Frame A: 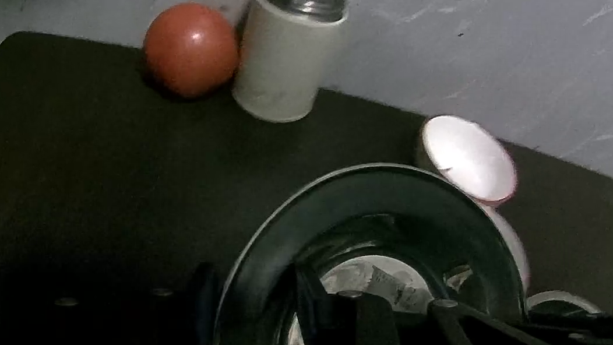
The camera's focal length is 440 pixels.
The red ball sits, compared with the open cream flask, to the left in the photo.
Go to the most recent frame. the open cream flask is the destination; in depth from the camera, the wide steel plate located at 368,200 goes farther
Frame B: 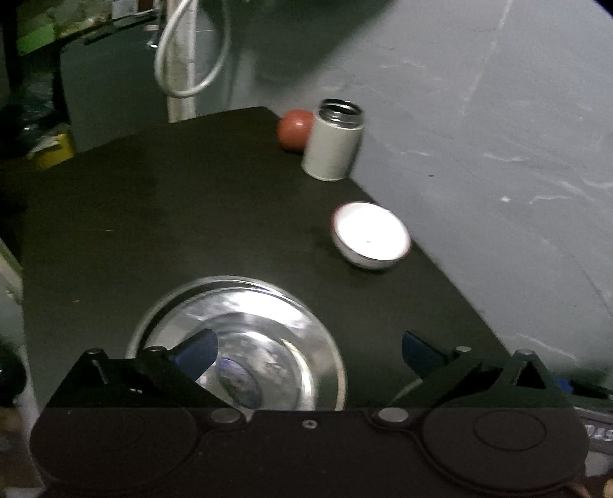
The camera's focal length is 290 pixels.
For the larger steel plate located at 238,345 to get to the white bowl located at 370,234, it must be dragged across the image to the right.
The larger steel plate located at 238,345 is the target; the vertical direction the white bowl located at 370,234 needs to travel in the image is down.
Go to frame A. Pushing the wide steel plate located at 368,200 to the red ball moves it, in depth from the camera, farther
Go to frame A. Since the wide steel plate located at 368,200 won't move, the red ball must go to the right in the image to meet it.
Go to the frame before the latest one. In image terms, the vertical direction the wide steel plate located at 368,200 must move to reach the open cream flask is up.
